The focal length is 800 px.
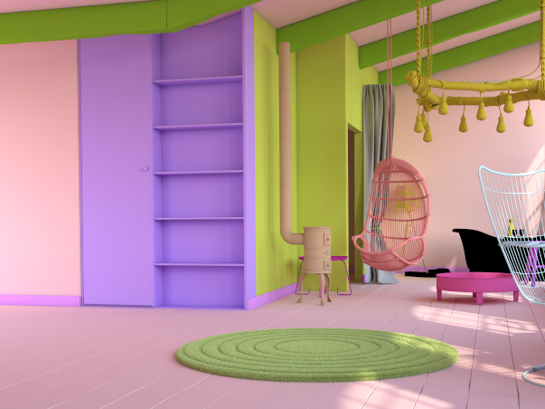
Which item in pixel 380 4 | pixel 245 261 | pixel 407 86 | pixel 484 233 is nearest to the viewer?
pixel 245 261

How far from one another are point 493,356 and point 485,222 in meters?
7.66

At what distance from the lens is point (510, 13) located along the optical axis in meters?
10.5

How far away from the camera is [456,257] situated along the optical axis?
1278 cm

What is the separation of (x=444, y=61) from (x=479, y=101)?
3892mm

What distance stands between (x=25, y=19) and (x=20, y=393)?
180 inches

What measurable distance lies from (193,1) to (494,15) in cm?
488

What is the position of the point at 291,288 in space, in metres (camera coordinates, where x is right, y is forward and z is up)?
(0.23, 9.73, -1.02)

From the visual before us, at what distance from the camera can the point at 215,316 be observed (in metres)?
7.56

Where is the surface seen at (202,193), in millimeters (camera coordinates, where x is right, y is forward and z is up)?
(-727, 8382, 117)

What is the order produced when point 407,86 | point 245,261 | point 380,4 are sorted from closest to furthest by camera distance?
point 245,261
point 380,4
point 407,86

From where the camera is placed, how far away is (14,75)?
8.72 meters

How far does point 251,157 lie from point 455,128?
18.4ft

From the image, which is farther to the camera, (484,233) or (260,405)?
(484,233)

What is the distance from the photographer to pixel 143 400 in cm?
410

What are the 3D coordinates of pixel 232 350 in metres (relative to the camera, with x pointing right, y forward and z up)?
(-0.26, 5.30, -0.97)

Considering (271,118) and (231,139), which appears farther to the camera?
(271,118)

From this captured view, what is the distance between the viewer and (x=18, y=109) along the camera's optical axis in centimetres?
870

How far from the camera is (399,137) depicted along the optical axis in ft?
42.8

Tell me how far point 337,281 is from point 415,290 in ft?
3.27

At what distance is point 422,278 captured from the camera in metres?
11.9

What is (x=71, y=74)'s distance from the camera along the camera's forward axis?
8.53 meters
